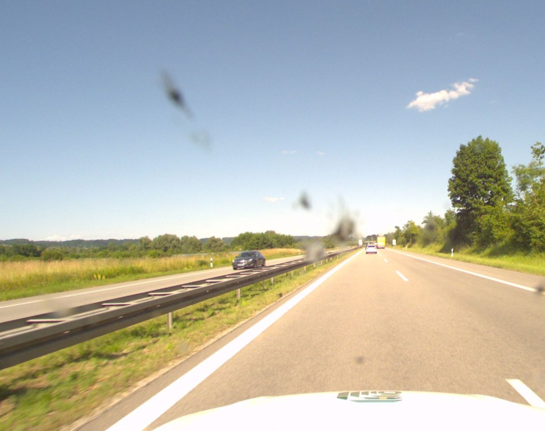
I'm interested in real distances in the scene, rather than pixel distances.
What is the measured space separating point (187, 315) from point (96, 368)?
370cm

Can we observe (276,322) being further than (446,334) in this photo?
Yes

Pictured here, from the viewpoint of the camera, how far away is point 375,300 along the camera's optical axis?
10153 mm

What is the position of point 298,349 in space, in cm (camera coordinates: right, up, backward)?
(41, -190, -565)

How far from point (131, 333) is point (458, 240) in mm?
51742

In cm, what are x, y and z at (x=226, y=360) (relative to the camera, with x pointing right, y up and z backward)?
(-55, -189, -536)

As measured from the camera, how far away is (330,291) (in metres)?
12.7

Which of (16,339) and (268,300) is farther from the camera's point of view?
(268,300)

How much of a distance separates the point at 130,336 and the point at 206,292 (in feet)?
6.29

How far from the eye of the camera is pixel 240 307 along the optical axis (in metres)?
9.68

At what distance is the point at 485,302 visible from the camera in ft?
29.3

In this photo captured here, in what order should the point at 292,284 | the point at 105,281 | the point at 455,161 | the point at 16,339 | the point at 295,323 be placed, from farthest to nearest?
the point at 455,161, the point at 105,281, the point at 292,284, the point at 295,323, the point at 16,339

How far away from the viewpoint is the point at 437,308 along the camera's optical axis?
8303mm

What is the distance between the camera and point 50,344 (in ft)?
15.7

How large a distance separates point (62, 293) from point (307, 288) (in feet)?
41.9

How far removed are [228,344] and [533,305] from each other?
22.7ft

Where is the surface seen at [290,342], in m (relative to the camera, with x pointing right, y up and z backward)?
(0.32, -1.94, -6.07)

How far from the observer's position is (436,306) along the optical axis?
8.61 m

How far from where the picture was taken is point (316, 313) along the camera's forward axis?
8.62 metres

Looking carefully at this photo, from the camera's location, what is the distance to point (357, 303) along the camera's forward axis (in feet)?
31.9

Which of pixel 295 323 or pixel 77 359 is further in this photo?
pixel 295 323

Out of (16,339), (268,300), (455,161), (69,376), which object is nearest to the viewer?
(16,339)

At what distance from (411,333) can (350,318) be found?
5.65 ft
